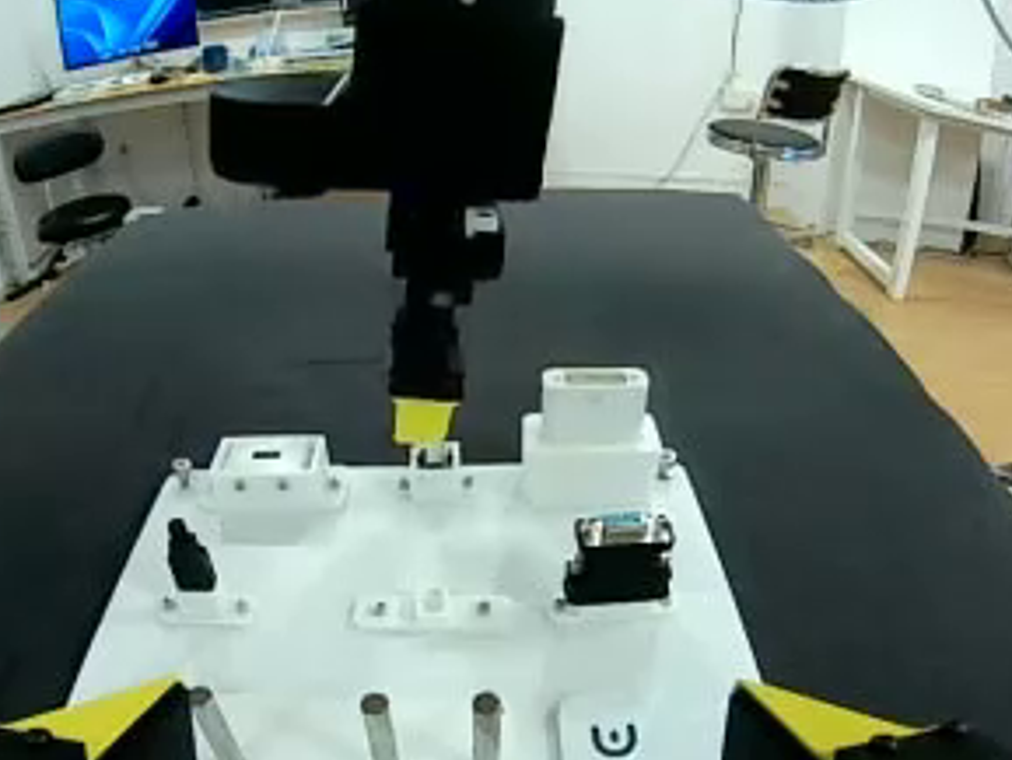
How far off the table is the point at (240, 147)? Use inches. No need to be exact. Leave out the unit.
7
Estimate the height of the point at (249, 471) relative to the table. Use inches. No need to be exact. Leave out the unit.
1
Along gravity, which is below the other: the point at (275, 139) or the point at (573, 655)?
point at (573, 655)
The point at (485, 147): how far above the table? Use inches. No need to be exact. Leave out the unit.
7
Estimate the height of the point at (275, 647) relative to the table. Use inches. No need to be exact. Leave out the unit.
0
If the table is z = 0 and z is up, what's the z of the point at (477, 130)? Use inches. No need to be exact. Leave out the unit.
7
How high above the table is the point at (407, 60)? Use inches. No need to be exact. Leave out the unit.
8
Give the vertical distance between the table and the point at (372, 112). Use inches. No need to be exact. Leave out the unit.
7
